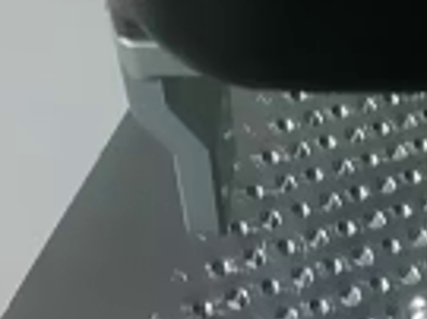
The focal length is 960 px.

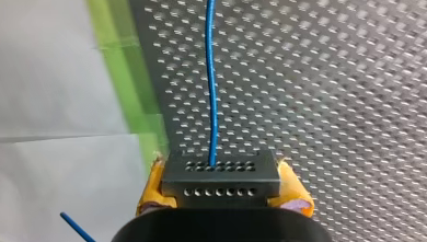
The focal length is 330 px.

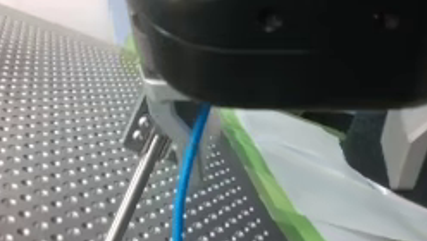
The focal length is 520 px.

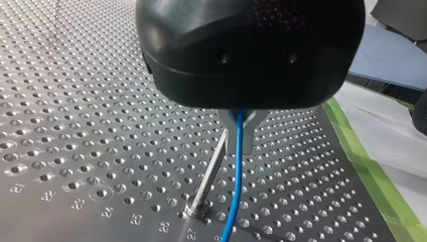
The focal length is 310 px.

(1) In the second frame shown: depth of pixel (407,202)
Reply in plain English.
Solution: 45.4 centimeters from the camera.
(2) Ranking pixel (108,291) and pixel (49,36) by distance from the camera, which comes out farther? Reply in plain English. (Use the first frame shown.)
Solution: Pixel (49,36) lies farther out.
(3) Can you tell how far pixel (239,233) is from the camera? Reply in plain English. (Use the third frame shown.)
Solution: That's 44.2 centimeters.
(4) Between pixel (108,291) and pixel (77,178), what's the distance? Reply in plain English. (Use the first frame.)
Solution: Looks like 5.2 centimeters.
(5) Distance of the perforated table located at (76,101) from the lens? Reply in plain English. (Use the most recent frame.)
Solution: 31.1 centimeters.
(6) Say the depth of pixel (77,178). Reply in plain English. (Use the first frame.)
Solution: 38.4 centimeters from the camera.
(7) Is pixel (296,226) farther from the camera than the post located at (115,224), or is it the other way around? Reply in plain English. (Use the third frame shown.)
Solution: Pixel (296,226).
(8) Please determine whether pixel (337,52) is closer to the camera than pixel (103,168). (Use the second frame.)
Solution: yes
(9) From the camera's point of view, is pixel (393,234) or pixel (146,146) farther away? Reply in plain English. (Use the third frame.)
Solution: Pixel (393,234), I'd say.
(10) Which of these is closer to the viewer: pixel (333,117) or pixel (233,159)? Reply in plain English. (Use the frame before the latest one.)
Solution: That's pixel (233,159).
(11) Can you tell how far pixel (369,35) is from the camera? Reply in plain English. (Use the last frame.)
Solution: Its depth is about 112.4 centimeters.
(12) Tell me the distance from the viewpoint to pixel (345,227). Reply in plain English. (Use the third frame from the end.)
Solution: Estimated at 48.5 centimeters.
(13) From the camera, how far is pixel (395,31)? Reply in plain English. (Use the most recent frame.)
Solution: It's about 126.7 centimeters away.
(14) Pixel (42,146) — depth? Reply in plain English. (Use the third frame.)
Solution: It's 44.2 centimeters away.
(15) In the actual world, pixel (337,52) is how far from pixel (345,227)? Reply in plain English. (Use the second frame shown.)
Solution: Best guess: 26.4 centimeters.
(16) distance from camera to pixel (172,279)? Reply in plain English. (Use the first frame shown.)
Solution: That's 36.1 centimeters.
